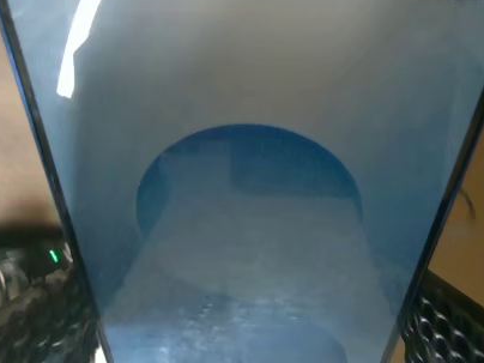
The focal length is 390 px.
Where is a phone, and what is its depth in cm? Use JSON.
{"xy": [259, 73], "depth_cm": 6.1}
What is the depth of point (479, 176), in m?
0.80
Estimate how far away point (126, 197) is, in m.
0.07
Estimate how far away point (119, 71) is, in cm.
6.1
